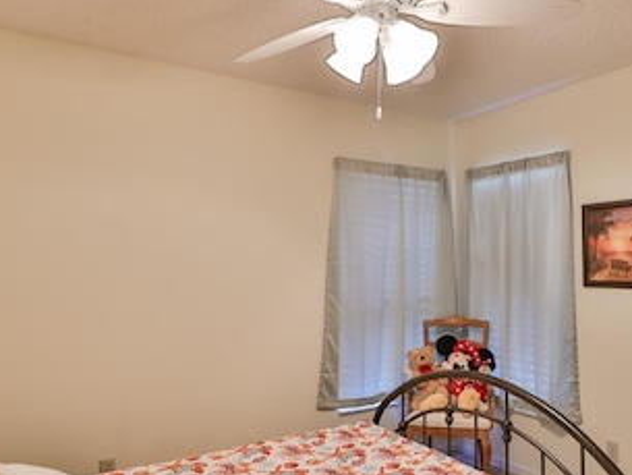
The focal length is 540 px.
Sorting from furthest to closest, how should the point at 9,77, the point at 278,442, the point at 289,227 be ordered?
the point at 289,227, the point at 9,77, the point at 278,442

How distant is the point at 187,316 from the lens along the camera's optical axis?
3255mm

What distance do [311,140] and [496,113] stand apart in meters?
1.36

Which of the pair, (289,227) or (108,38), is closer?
(108,38)

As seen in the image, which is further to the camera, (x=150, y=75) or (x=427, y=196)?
(x=427, y=196)

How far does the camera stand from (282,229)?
11.6 feet

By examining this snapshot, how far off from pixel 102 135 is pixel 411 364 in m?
2.25

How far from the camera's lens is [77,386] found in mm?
3016

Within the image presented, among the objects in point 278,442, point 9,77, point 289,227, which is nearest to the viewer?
point 278,442

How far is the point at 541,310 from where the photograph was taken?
334 centimetres

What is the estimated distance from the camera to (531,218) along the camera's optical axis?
135 inches

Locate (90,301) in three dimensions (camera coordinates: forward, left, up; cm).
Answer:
(308, 112, -34)

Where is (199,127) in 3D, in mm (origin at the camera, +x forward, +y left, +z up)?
(3348, 626, 629)

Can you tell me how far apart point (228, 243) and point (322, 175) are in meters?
0.76

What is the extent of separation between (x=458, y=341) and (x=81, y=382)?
222cm

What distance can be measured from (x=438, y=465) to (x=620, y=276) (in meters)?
1.67

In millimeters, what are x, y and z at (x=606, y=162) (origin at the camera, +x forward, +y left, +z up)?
(3000, -1748, 448)

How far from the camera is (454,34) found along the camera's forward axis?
8.74 ft

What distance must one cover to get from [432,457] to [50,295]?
2.06m

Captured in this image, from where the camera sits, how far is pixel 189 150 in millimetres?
3321

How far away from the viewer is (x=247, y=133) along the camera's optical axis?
3472mm

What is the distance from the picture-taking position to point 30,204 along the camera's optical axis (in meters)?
2.99

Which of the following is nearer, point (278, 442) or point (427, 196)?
point (278, 442)
